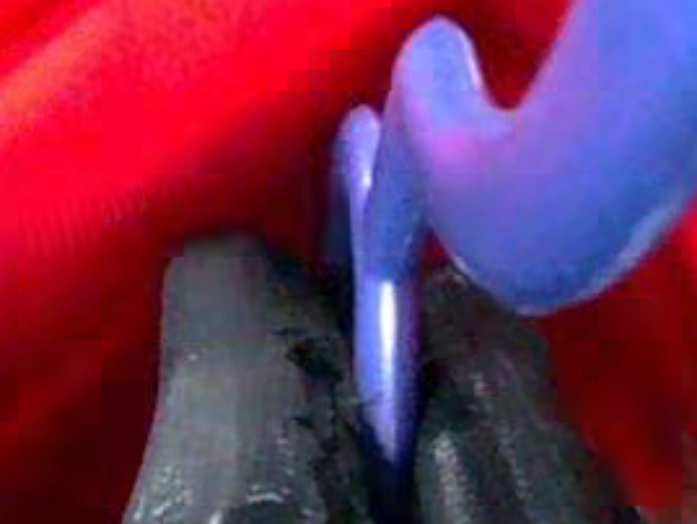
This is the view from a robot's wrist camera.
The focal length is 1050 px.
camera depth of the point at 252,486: 0.061 meters
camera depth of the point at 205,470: 0.062 meters
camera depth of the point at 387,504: 0.068 meters
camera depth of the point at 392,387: 0.072 meters
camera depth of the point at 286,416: 0.065 meters
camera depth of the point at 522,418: 0.070 meters
